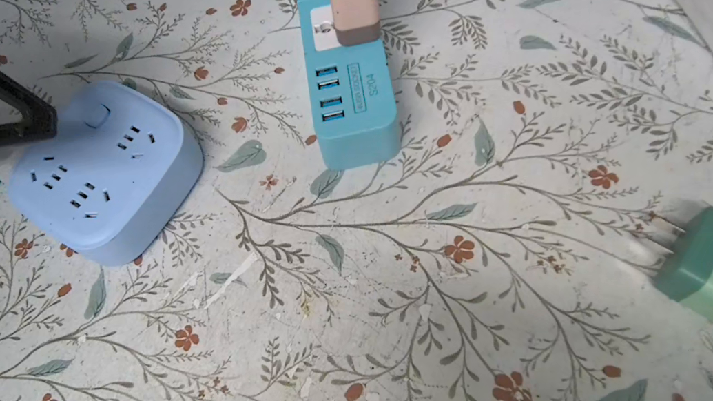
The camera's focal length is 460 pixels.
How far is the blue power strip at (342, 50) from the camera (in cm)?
27.4
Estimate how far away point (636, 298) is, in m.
0.24
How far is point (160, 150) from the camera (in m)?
0.28
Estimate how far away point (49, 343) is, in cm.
27.9
